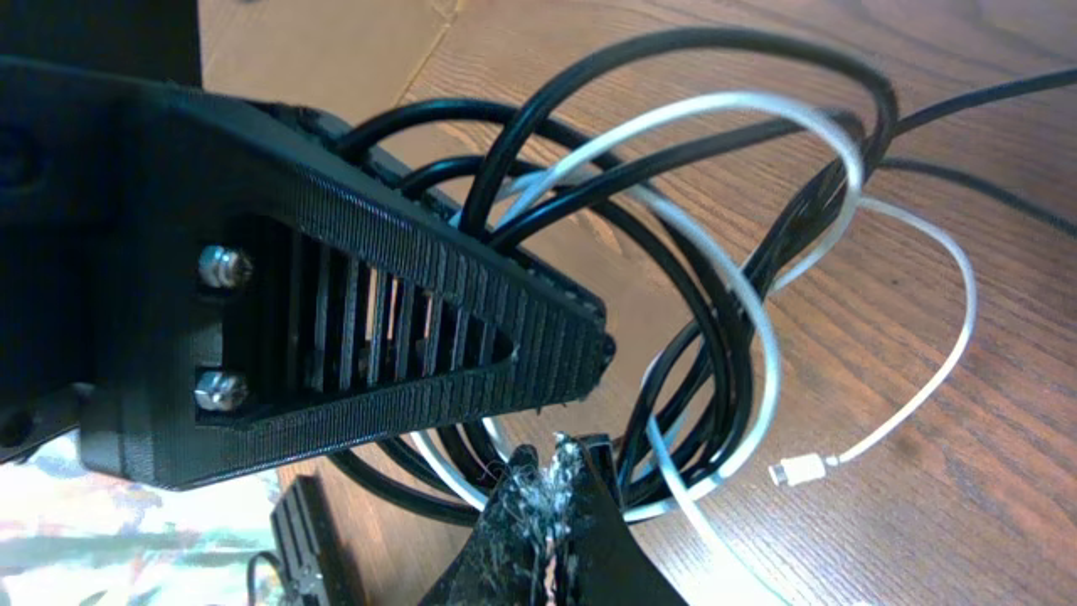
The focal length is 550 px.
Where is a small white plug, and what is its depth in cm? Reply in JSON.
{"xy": [798, 470], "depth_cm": 29.6}
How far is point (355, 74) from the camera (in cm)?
74.7
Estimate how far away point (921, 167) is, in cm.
31.0
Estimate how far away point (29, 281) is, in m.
0.079
